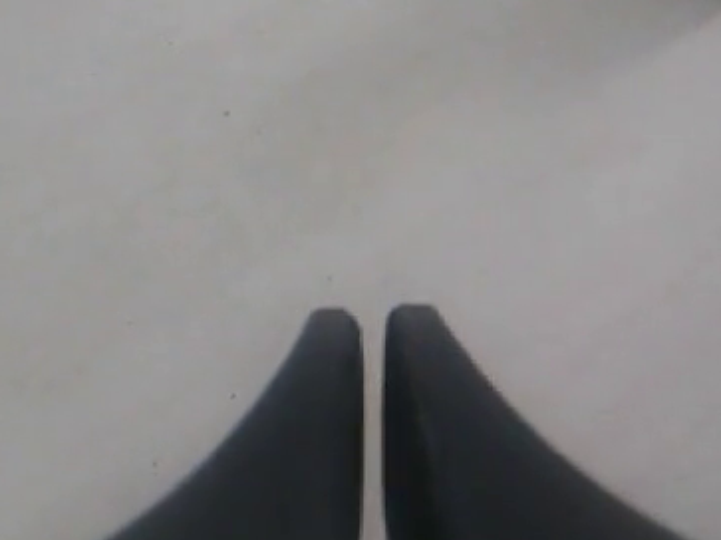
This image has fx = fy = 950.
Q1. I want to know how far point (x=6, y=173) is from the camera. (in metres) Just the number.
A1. 0.517

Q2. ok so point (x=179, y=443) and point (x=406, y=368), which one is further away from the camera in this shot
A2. point (x=179, y=443)

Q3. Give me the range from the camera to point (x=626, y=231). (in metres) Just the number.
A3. 0.437

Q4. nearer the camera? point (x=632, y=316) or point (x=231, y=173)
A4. point (x=632, y=316)

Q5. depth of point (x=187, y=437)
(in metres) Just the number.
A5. 0.427

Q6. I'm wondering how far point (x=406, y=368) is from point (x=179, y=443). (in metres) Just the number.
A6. 0.344

